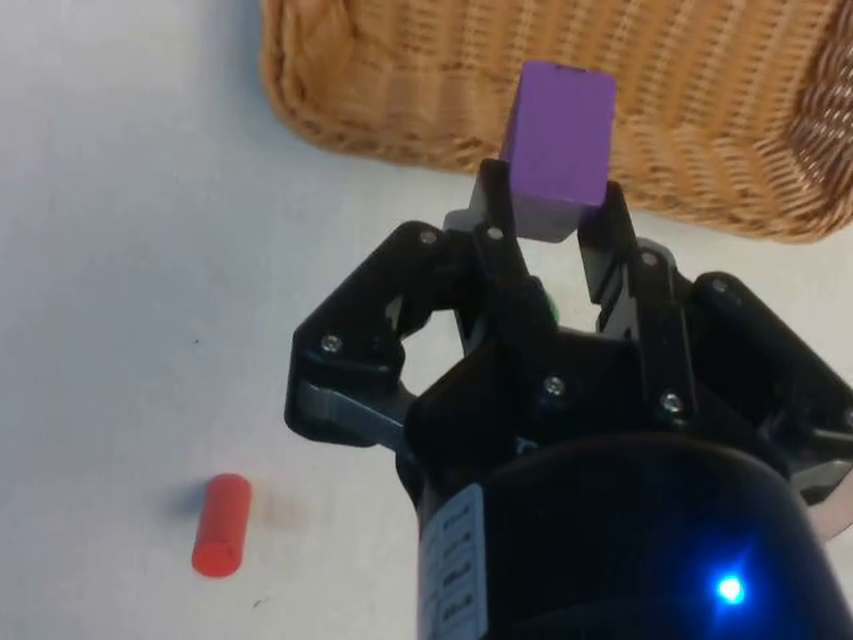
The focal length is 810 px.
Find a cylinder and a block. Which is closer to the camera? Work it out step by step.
Cylinder: pixel (220, 526), depth ~ 48.2 cm
Block: pixel (560, 132), depth ~ 21.7 cm
Depths: 21.7 < 48.2
Answer: block
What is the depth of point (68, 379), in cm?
46.8
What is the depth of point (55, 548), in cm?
53.4
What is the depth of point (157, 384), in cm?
47.6
